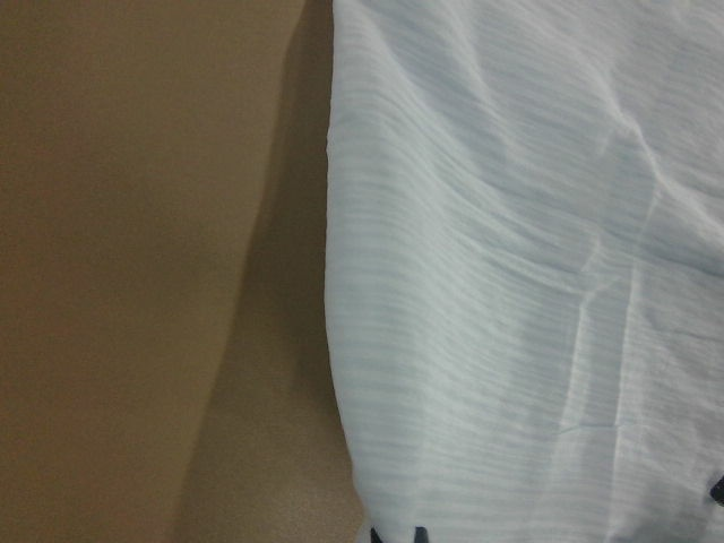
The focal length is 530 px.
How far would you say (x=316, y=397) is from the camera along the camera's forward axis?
204mm

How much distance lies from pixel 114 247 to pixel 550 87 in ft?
0.620

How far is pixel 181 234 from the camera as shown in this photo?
0.189 m

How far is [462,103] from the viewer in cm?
21.8

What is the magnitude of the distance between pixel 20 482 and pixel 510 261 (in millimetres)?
201

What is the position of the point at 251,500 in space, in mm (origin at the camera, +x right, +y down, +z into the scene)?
(-42, 85, 198)

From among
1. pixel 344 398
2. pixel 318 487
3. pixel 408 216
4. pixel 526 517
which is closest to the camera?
pixel 344 398

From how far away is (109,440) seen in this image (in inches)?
7.25

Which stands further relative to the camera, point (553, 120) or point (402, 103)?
point (553, 120)

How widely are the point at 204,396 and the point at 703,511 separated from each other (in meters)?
0.245

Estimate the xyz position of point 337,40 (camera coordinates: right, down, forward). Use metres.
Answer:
(-0.009, -0.088, 0.198)

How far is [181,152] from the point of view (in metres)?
0.189

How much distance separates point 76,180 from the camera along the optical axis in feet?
0.590

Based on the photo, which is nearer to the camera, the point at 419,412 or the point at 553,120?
the point at 419,412

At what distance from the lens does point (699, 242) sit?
0.830ft

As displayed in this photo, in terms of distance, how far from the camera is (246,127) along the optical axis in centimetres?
19.5

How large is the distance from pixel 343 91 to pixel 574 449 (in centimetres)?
18.3

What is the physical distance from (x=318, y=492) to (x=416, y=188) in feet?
0.402

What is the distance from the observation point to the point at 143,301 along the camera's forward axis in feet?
0.611

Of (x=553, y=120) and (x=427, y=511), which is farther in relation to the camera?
(x=553, y=120)

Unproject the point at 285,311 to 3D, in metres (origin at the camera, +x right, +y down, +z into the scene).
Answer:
(-0.029, 0.014, 0.200)

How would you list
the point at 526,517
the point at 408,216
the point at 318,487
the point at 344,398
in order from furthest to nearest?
the point at 526,517 → the point at 318,487 → the point at 408,216 → the point at 344,398

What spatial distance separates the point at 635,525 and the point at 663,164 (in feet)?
0.557
